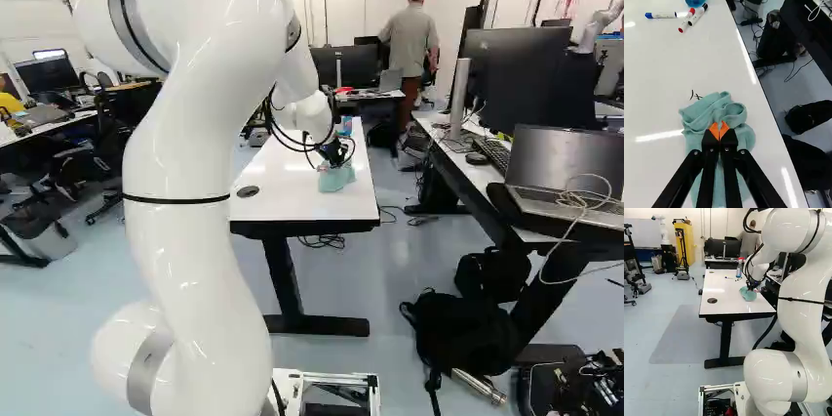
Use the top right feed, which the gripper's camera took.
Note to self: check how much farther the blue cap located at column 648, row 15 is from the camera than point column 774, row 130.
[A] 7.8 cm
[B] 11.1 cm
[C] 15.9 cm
[B] 11.1 cm
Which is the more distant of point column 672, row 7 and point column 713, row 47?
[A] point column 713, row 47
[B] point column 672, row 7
[B] point column 672, row 7
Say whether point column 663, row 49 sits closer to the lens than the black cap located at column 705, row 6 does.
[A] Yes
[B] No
[A] Yes
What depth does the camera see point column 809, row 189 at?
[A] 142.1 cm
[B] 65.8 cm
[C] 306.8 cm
[B] 65.8 cm
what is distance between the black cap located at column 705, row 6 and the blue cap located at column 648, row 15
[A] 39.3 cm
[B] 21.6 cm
[B] 21.6 cm
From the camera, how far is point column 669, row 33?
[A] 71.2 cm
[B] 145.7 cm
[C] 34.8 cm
[C] 34.8 cm
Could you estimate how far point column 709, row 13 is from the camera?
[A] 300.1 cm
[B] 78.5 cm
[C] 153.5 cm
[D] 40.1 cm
[D] 40.1 cm
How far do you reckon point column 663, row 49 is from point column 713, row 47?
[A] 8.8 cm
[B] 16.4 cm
[B] 16.4 cm
